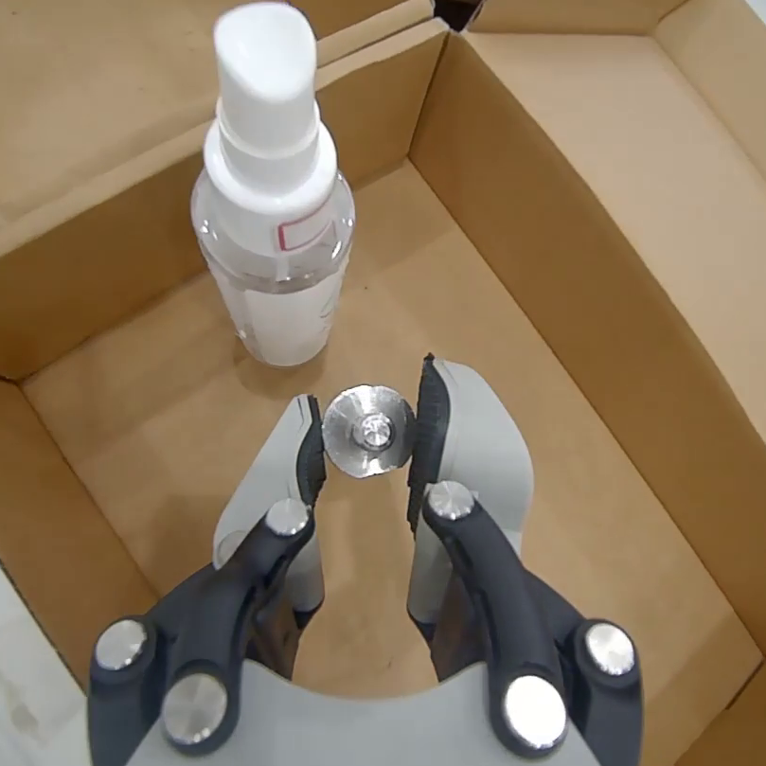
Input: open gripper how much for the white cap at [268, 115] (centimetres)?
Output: 1.5 cm.
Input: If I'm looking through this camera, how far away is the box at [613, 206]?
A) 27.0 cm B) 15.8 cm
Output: B) 15.8 cm
